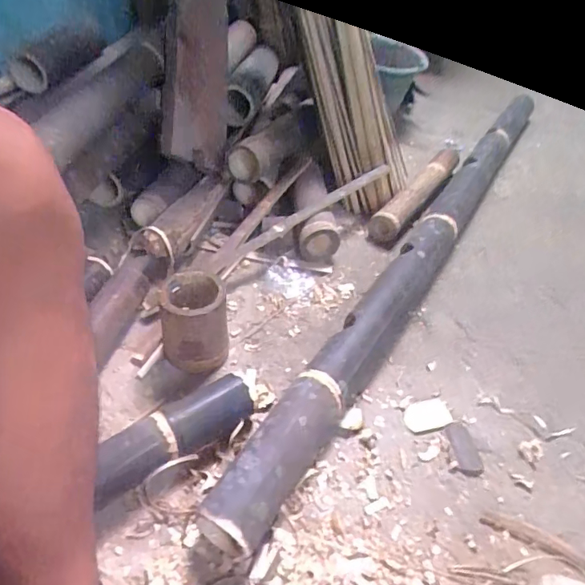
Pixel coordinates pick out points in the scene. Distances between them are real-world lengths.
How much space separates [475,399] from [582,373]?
7.30 inches

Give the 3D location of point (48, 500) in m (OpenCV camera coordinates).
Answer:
(-0.168, 0.143, 0.342)

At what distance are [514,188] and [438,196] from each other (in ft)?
0.93

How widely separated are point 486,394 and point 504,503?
0.15m

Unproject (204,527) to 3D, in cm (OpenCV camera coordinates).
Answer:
(-9.3, 25.0, 52.8)

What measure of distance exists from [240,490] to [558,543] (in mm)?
370

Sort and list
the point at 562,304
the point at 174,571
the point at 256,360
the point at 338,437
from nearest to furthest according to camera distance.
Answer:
1. the point at 174,571
2. the point at 338,437
3. the point at 256,360
4. the point at 562,304

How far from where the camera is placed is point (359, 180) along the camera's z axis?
918 mm

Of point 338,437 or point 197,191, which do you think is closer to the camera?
point 338,437

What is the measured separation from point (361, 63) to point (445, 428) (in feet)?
2.41

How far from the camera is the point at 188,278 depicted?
25.77 inches

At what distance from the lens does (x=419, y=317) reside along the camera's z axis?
799 mm

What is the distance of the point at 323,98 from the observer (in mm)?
1064

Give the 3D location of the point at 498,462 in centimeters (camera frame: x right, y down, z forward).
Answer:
(26.1, 21.6, 62.9)

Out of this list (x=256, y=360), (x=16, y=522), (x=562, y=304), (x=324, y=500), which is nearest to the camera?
(x=16, y=522)

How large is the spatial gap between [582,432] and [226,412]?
1.561 ft

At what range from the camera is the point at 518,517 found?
1.900 ft

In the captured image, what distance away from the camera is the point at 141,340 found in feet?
2.28

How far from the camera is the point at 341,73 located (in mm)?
1042

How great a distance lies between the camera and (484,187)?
3.498 feet

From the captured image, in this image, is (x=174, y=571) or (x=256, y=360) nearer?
(x=174, y=571)

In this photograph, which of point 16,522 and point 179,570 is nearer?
point 16,522

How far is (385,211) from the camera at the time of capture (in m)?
0.90
